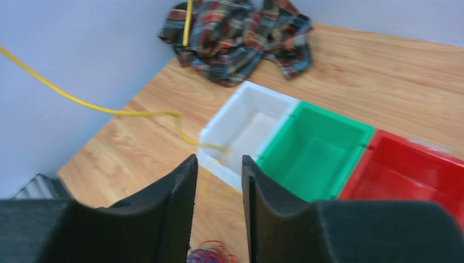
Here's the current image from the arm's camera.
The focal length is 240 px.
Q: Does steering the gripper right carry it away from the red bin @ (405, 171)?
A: No
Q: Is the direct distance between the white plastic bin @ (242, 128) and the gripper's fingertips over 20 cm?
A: Yes
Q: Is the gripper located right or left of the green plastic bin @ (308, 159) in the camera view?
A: Left
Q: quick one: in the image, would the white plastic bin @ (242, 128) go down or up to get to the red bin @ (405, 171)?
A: Down
